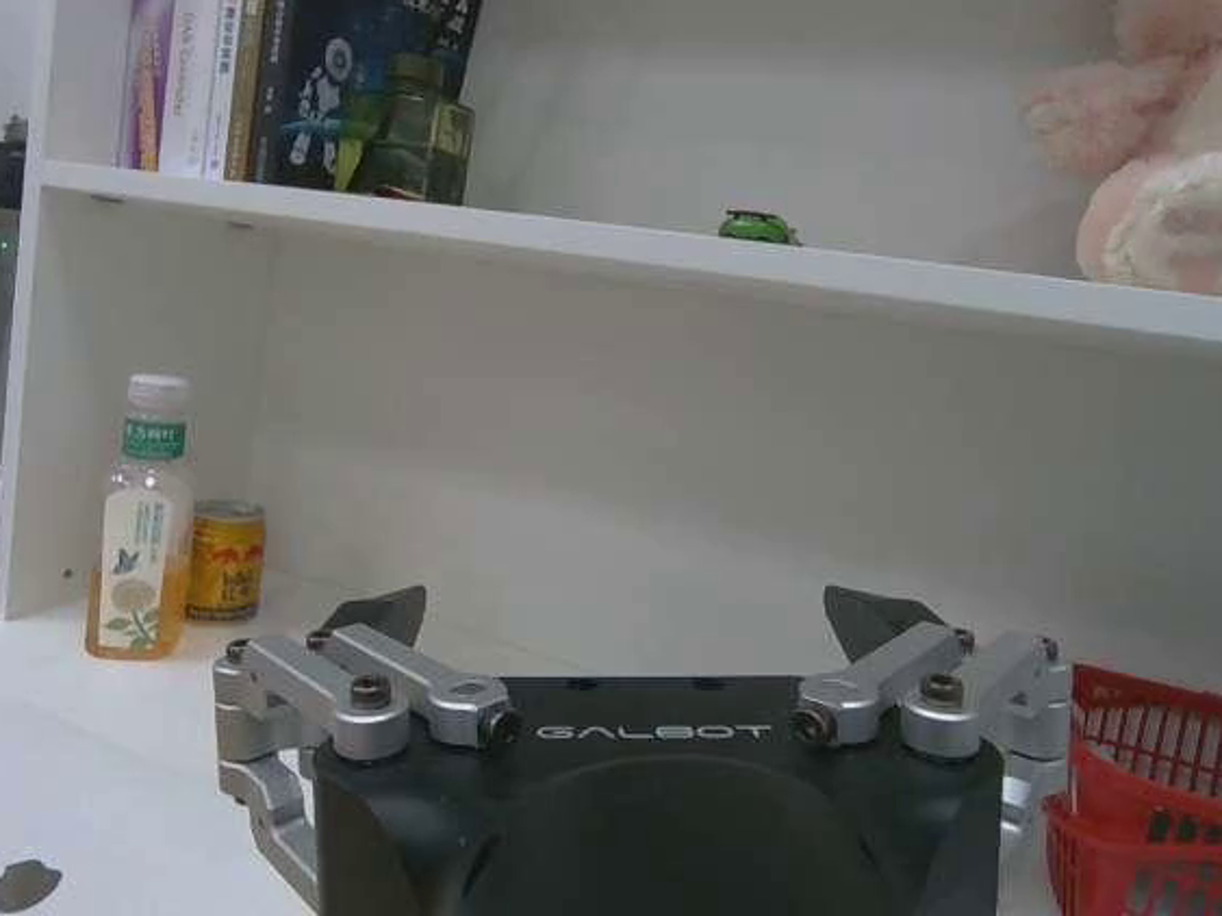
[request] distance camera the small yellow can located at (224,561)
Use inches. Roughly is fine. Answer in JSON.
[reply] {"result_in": 27}
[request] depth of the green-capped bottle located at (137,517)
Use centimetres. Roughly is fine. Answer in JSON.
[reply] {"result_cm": 59}
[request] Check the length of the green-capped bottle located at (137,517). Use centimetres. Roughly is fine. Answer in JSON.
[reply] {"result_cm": 21}
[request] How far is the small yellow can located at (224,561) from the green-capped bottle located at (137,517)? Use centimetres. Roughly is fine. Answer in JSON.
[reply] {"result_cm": 10}
